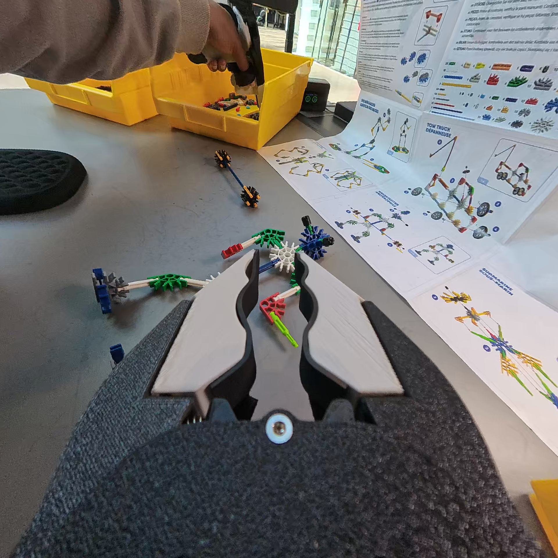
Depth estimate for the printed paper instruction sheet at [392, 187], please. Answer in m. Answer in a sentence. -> Looking through the camera, the printed paper instruction sheet at [392, 187] is about 0.39 metres away.
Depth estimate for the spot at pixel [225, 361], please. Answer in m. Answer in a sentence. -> Looking through the camera, the spot at pixel [225, 361] is about 0.07 metres away.
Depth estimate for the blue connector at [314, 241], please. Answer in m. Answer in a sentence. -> Looking through the camera, the blue connector at [314, 241] is about 0.26 metres away.
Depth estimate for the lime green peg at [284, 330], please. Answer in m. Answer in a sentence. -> Looking through the camera, the lime green peg at [284, 330] is about 0.20 metres away.
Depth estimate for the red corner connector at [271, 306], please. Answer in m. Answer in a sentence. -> Looking through the camera, the red corner connector at [271, 306] is about 0.22 metres away.
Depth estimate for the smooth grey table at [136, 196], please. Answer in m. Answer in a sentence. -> Looking through the camera, the smooth grey table at [136, 196] is about 0.31 metres away.
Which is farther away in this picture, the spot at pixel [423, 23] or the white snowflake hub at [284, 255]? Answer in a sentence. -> Between the white snowflake hub at [284, 255] and the spot at pixel [423, 23], the one that lies farther from the camera is the spot at pixel [423, 23].
